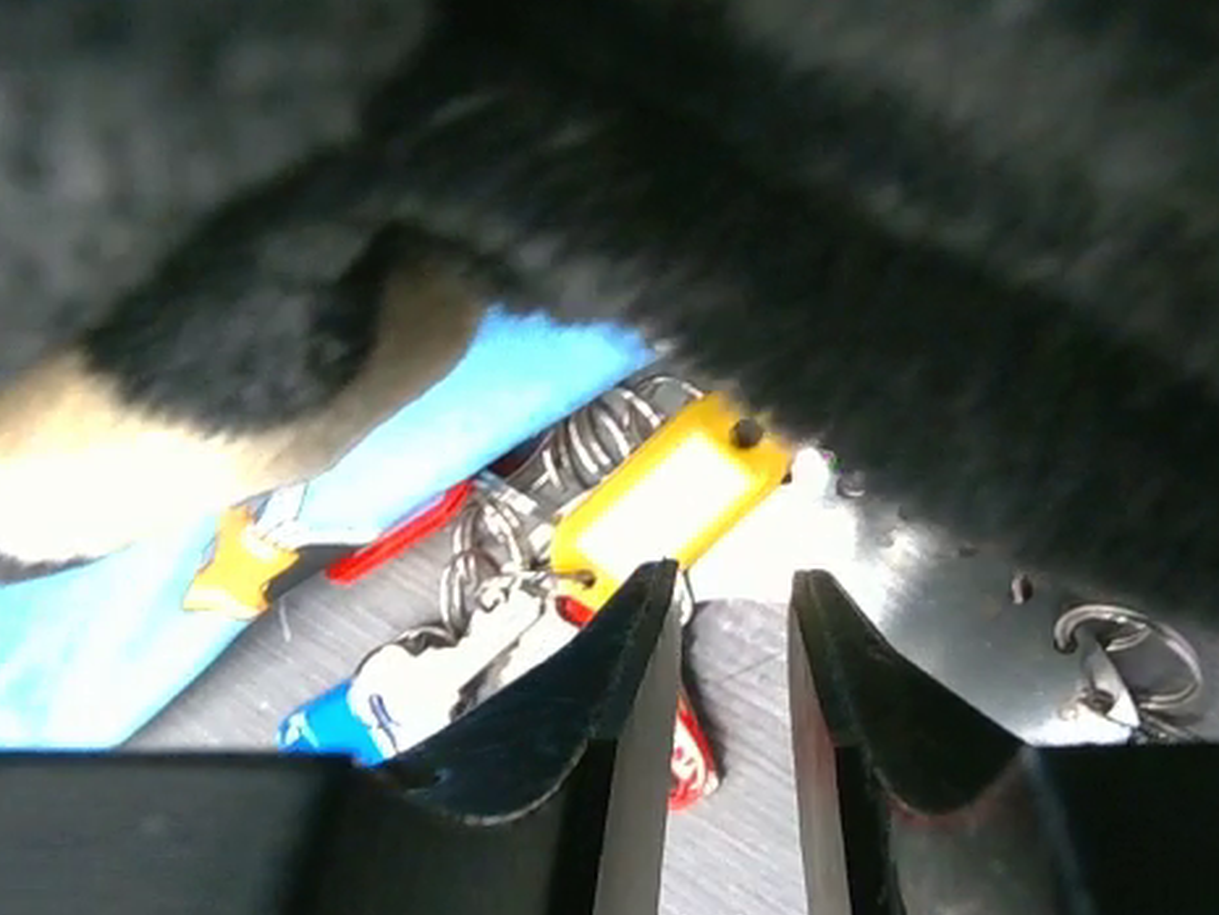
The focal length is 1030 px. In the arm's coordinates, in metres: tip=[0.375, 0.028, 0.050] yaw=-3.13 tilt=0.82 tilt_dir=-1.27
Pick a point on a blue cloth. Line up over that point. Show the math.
Blue cloth: pixel (64, 661)
Where the gripper would land: (799, 542)
Gap right in the picture ≈ -0.166 m
Gap up in the picture ≈ -0.033 m
Picture right, in the arm's axes = (cos(yaw), sin(yaw)) = (cos(-3.13), sin(-3.13)) = (-1.000, -0.012)
Picture up, in the arm's axes = (-sin(yaw), cos(yaw)) = (0.012, -1.000)
Move = gap right × picture right + gap up × picture up = -0.166 × (-1.000, -0.012) + (-0.033) × (0.012, -1.000) = (0.166, 0.035) m
Goal = tip + move = (0.375, 0.028) + (0.166, 0.035) = (0.541, 0.063) m
Length of the move = √(0.166² + 0.035²) = 0.170 m
Lined up to begin with (within 0.02 m)? 0.170 ≥ 0.02, so no
